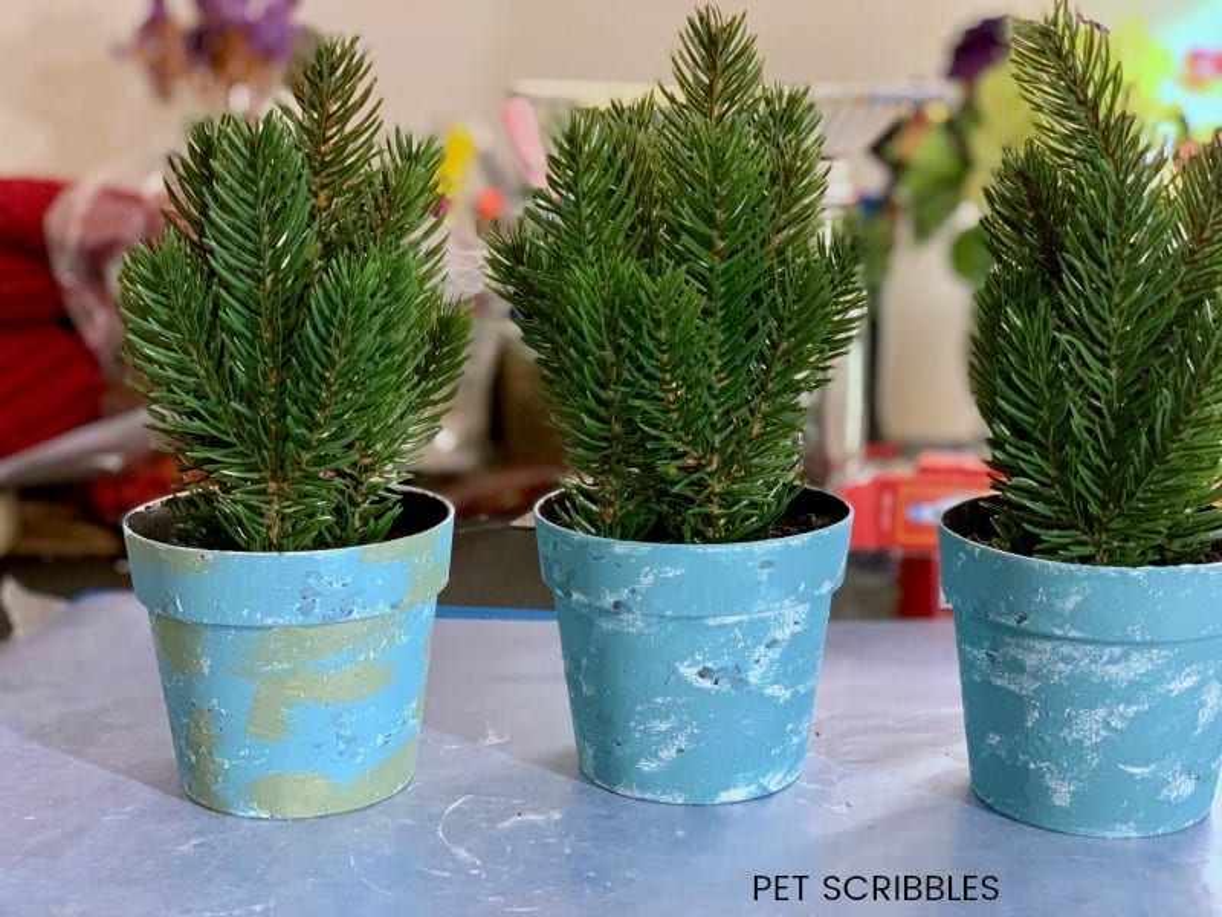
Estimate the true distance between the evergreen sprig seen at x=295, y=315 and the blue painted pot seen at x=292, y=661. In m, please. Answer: 0.099 metres
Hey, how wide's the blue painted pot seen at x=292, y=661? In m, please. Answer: 0.078 metres
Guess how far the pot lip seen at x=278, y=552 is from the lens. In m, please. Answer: 0.587 metres
